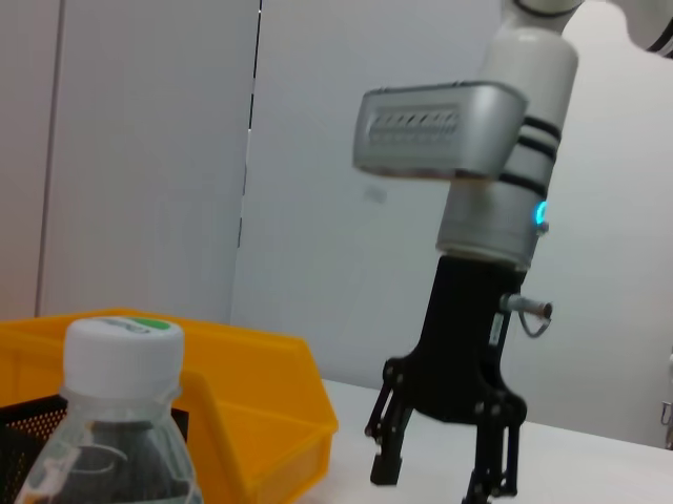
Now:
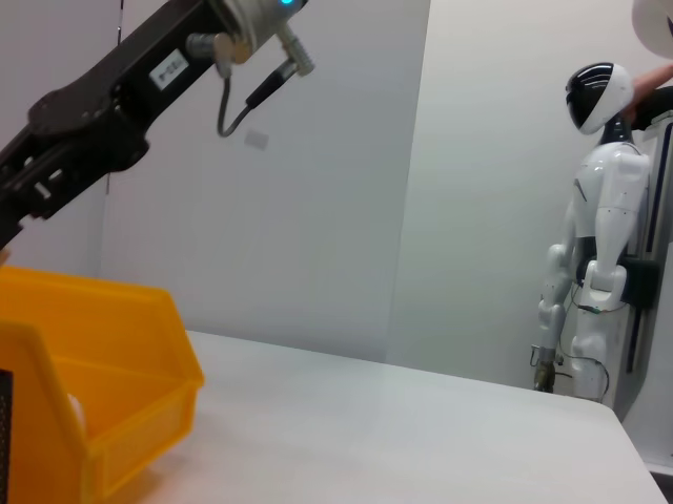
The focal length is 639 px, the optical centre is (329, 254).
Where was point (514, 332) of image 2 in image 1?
[642, 386]
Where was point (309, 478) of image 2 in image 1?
out of view
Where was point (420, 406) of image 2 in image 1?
[547, 463]
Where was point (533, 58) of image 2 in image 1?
[655, 99]
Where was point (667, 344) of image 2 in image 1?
out of view
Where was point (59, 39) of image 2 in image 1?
[203, 111]
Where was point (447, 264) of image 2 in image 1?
[565, 312]
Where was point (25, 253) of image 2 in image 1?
[171, 302]
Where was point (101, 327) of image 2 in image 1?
[246, 372]
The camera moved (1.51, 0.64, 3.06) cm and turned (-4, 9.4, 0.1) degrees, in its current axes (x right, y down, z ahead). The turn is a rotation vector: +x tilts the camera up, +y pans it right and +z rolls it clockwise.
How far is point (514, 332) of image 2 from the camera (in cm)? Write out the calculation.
In image 1: (642, 386)
Lens distortion: small
With the camera's turn undone = (642, 386) rotated by (4, -9.4, -0.1) degrees = (518, 333)
Parallax in x = 518 - 514 = 4 px, too small to triangulate
Depth ~ 255.7 cm
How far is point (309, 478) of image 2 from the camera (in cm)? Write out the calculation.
In image 1: out of view, so can't triangulate
Depth ~ 45.3 cm
